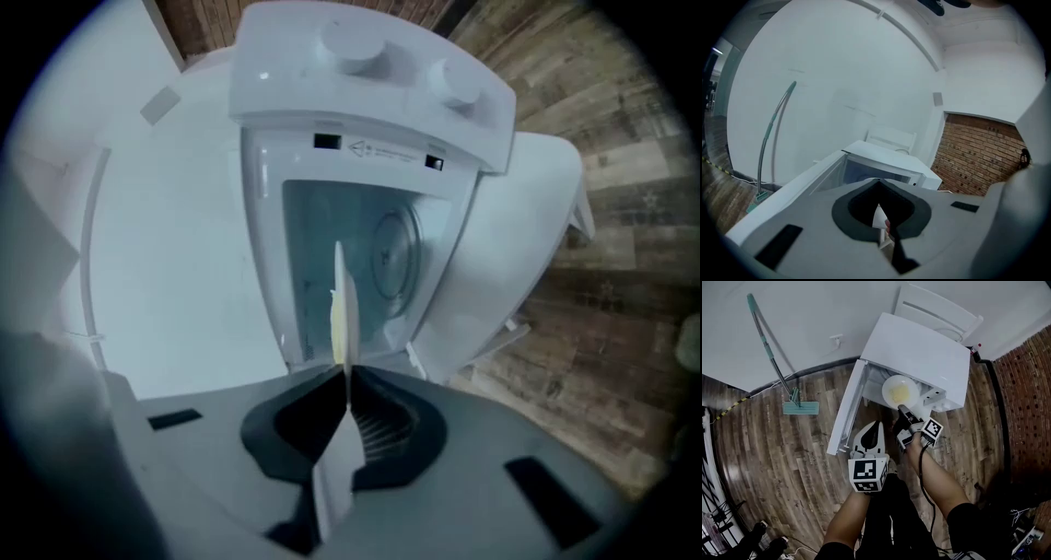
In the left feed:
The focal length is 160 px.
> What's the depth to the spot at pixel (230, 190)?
roughly 53 centimetres
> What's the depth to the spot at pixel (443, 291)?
roughly 23 centimetres
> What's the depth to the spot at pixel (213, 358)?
roughly 54 centimetres
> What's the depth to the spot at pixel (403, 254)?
roughly 27 centimetres
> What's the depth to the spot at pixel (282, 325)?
roughly 22 centimetres
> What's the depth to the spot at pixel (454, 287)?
roughly 21 centimetres
